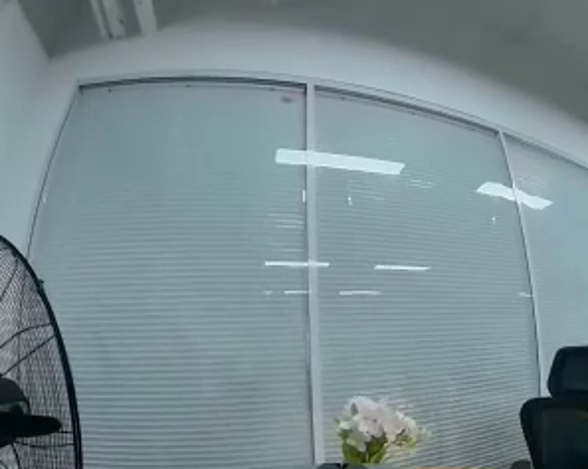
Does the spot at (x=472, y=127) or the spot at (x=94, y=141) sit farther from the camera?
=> The spot at (x=472, y=127) lies farther out.
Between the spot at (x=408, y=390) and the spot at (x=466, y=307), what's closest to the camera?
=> The spot at (x=408, y=390) sits closer.
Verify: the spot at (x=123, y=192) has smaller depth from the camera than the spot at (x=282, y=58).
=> Yes.
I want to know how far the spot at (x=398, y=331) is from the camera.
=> The spot at (x=398, y=331) sits about 1.043 m away.
